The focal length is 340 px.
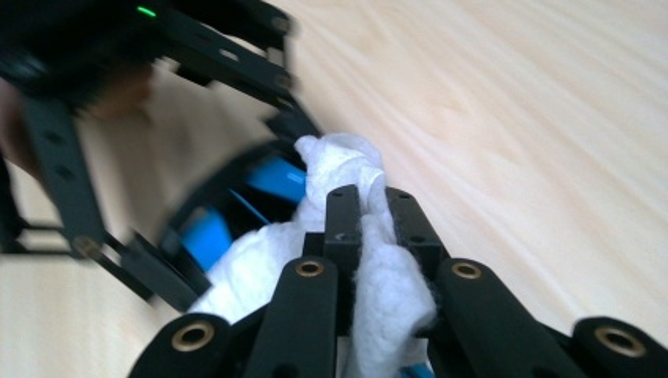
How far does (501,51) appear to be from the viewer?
211 millimetres

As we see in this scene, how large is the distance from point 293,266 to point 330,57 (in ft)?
0.584

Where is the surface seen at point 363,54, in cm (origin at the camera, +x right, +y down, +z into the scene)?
(1.9, -8.5, 21.7)

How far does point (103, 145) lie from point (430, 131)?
180 mm

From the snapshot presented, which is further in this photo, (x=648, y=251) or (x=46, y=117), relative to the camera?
(x=648, y=251)

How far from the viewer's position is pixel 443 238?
15.0 cm

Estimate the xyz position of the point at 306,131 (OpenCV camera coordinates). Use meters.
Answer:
(-0.011, -0.023, 0.140)

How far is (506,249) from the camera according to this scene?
0.477 feet

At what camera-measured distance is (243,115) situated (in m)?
0.195

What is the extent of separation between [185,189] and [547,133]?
187mm

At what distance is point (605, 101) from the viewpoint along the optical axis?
0.185 m

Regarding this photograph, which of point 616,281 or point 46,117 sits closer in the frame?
point 46,117

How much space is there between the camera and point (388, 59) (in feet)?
0.700

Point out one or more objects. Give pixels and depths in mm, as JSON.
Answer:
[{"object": "white wet wipe", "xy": [391, 300], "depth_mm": 64}]

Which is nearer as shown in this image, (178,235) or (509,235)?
(178,235)

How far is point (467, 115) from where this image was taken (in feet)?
0.609

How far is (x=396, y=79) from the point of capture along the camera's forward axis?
0.203 metres

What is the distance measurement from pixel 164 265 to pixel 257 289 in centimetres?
4.4
